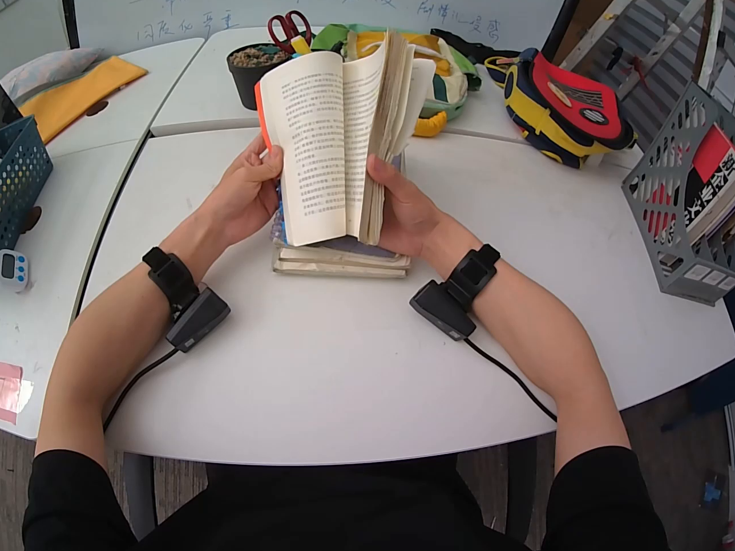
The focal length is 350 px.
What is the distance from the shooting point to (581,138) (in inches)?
19.80

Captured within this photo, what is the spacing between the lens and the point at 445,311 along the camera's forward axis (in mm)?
354

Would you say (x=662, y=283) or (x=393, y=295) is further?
(x=662, y=283)

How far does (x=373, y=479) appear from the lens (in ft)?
0.994

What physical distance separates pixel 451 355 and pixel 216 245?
0.277 metres

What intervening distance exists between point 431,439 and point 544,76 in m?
0.658

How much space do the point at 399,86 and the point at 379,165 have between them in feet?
0.275

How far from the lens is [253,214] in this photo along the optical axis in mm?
368

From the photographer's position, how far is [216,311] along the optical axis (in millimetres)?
327

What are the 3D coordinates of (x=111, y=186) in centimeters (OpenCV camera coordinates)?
(-38.5, -13.9, 41.4)

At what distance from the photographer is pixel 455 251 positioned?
1.155 ft

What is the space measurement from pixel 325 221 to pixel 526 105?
46.4cm

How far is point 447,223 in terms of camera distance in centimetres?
35.5

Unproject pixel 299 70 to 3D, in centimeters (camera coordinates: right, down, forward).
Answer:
(-7.1, -22.2, 32.8)

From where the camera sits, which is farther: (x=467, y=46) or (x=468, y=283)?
(x=467, y=46)

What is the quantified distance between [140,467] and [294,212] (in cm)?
37.8

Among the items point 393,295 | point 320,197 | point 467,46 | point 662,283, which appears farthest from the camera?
point 467,46

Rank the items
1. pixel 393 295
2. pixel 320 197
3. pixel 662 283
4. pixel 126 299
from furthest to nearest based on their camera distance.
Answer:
pixel 662 283, pixel 393 295, pixel 320 197, pixel 126 299

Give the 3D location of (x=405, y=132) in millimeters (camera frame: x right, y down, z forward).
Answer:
(37, -137, 314)

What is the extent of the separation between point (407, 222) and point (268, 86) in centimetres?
22.0

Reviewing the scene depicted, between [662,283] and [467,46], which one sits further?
[467,46]

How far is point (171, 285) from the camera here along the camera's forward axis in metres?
0.302

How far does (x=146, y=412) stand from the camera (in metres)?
0.284
